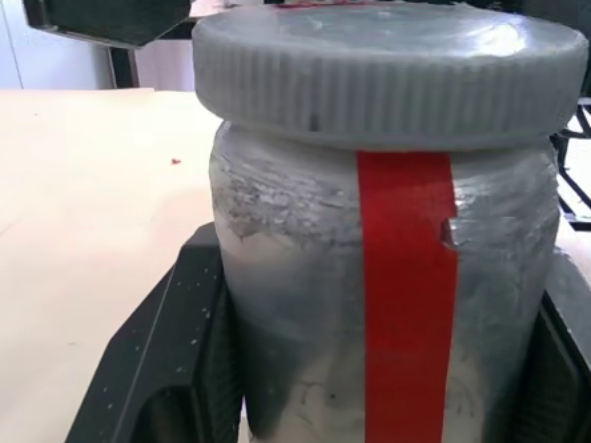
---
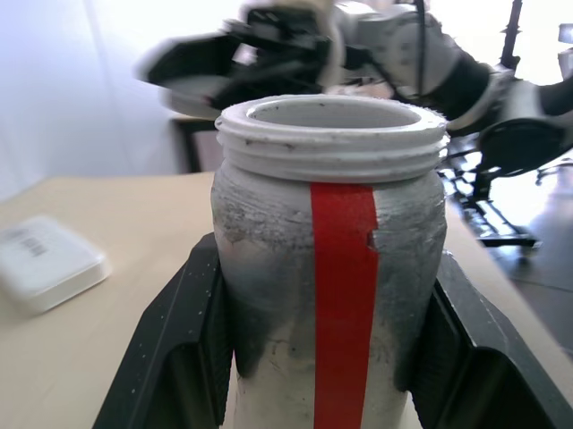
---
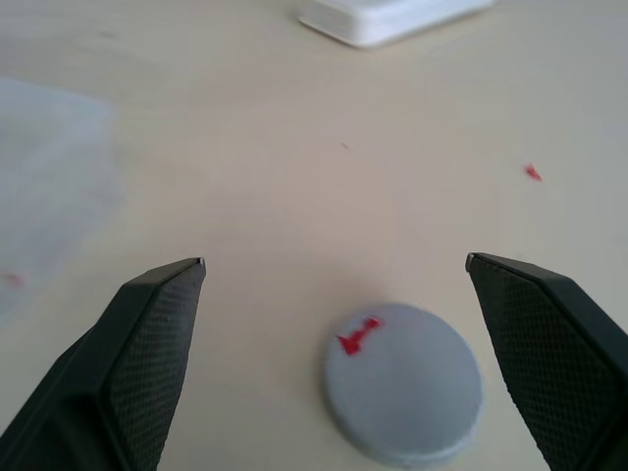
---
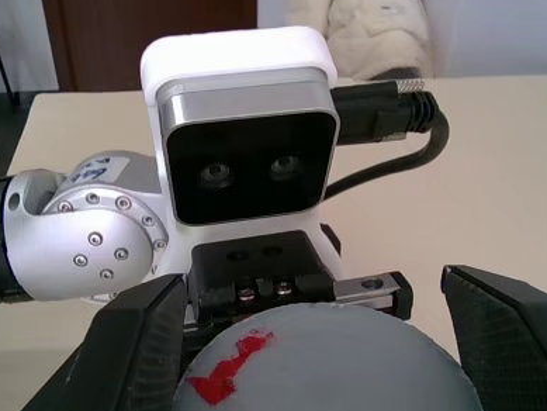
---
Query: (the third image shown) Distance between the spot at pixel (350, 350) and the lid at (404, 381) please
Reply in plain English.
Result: Roughly 20 millimetres in a straight line.
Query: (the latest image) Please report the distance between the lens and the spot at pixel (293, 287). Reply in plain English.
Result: About 154 millimetres.
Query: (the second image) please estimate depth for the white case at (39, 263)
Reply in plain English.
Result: Roughly 386 millimetres.
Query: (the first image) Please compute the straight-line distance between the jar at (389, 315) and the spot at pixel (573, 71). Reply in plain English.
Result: Roughly 35 millimetres.
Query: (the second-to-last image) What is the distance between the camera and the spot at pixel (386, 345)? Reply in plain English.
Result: Roughly 132 millimetres from the viewpoint.
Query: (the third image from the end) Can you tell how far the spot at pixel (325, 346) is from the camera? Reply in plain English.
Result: Roughly 62 millimetres.
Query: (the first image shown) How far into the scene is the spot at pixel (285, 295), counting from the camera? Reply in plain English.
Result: Depth: 62 millimetres.
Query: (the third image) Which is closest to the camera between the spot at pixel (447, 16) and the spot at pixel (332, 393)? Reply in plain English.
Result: The spot at pixel (332, 393), by the look of it.
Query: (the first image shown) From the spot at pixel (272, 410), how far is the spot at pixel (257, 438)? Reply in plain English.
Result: Just about 11 millimetres.
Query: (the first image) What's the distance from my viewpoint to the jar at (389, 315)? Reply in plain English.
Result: I'd estimate 59 millimetres.
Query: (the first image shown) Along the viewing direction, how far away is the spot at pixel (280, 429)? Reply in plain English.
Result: 73 millimetres, roughly.
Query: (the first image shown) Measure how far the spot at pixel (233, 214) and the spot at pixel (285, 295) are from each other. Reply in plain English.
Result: I'd say 12 millimetres.
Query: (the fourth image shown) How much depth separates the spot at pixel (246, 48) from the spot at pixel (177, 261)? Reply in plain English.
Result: Approximately 53 millimetres.
